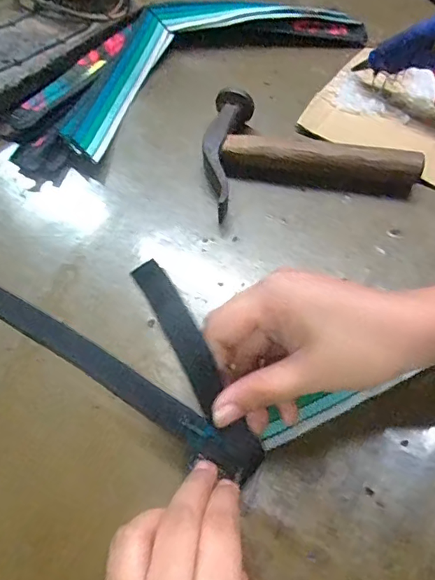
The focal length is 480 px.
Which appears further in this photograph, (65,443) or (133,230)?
(133,230)

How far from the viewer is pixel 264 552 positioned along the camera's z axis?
9.52 inches

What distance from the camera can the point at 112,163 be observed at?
0.39 meters

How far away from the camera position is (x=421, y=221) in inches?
14.14

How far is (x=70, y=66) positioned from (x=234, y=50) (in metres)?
0.16

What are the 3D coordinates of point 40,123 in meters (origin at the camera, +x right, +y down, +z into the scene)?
(-0.148, -0.139, 0.394)

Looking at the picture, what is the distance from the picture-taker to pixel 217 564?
0.19m

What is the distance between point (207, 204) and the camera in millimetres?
362

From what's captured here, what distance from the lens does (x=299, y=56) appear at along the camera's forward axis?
1.577ft

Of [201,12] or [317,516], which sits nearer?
[317,516]

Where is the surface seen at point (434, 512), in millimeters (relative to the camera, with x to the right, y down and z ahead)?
(113, 115, 251)

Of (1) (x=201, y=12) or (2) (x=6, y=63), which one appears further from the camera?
(1) (x=201, y=12)

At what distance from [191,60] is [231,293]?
0.28 metres

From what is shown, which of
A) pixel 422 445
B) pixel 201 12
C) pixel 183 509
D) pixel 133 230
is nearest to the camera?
pixel 183 509

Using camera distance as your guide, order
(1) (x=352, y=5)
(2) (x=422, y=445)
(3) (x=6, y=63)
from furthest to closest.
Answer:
(1) (x=352, y=5) > (3) (x=6, y=63) > (2) (x=422, y=445)

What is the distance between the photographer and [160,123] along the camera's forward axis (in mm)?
421

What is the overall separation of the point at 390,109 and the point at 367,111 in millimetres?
20

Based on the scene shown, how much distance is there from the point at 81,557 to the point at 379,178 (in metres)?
0.32

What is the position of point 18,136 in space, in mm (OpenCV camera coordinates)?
(-165, -127, 390)

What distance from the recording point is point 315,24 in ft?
1.58

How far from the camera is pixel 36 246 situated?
348mm

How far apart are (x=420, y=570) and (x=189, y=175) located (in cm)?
29.8

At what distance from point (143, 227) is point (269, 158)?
0.367 ft
